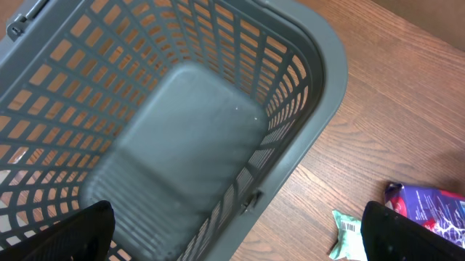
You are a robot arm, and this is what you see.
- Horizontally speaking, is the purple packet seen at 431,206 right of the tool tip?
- Yes
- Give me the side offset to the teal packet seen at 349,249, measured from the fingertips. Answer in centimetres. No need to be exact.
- My estimate is 21 centimetres to the right.
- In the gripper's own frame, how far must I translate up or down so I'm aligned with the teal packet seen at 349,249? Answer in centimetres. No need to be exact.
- The TCP, moving up or down in the gripper frame to center on the teal packet seen at 349,249, needs to go 30 centimetres down.
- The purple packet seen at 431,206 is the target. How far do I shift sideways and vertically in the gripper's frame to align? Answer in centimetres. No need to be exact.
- Move 32 centimetres to the right and 20 centimetres down.
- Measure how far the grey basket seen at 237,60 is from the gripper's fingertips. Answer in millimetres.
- approx 291 millimetres
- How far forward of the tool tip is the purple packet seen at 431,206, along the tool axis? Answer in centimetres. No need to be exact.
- Roughly 22 centimetres.
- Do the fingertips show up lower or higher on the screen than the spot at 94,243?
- In the frame, the fingertips appear higher than the spot at 94,243.
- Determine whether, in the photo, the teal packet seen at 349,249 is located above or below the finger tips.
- The teal packet seen at 349,249 appears below the finger tips in the photo.
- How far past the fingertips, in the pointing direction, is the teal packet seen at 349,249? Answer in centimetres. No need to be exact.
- About 22 centimetres, forward only.
